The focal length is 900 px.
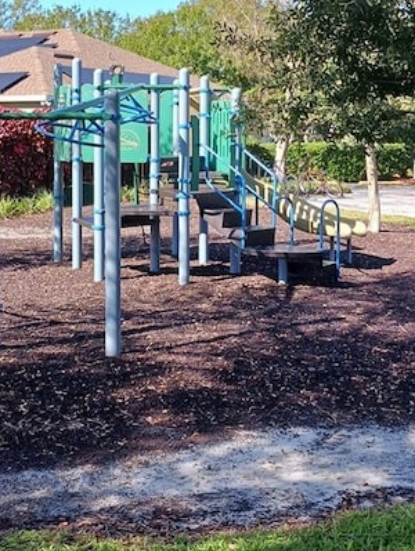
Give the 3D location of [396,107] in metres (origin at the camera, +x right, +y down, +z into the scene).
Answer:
(1.23, -1.10, 5.94)

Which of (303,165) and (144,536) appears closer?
(144,536)

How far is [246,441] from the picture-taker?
5408mm

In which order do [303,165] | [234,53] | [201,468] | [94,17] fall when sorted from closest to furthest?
[201,468]
[303,165]
[234,53]
[94,17]

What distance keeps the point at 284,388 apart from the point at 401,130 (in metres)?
2.00

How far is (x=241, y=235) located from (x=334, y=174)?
21.4 metres

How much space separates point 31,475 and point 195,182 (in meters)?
7.47

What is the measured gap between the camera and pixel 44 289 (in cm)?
1004

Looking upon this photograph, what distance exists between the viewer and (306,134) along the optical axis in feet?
20.2

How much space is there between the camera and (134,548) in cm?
369

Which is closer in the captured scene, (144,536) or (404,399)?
(144,536)

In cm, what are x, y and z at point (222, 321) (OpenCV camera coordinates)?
(13, 42, 863)

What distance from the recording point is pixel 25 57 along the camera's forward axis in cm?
2409

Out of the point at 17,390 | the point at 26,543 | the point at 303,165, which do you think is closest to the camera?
the point at 26,543

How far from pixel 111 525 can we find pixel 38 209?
49.3 ft

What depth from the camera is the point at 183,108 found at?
35.5 feet

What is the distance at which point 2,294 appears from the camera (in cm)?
960

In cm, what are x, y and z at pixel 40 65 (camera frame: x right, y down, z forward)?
(-440, -556, 2329)

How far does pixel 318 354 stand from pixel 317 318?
152 cm

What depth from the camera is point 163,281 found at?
35.6 feet

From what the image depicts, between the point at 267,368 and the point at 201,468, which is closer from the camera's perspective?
the point at 201,468

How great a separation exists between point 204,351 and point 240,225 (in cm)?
437

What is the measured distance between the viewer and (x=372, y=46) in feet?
18.7
